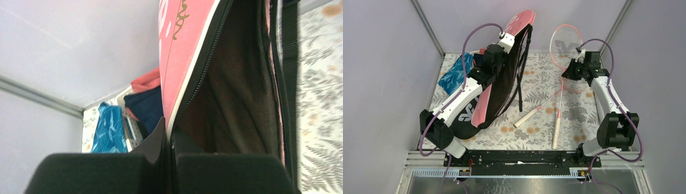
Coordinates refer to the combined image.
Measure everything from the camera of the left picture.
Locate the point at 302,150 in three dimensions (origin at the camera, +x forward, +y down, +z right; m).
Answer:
(0.361, 0.108, 0.273)

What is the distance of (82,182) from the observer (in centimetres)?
3.1

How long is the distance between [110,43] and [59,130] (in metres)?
0.366

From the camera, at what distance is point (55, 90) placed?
1.862ft

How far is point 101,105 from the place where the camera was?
0.492m

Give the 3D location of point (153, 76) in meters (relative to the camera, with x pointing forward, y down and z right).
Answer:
(0.492, -0.064, -0.053)

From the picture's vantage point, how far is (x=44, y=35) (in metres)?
0.405

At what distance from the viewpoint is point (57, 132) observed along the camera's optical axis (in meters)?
0.584

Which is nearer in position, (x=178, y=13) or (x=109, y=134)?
(x=178, y=13)

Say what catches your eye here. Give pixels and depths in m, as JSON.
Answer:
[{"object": "pink bag", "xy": [182, 48], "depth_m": 0.105}]

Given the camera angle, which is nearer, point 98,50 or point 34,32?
point 34,32

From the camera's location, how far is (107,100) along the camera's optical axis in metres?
0.658

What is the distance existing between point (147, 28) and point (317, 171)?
491 millimetres

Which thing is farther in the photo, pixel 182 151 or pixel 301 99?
pixel 301 99

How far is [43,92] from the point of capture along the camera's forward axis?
566 millimetres

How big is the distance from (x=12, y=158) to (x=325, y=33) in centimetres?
86.5

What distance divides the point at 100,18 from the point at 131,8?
7.3cm

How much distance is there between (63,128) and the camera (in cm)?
61.2
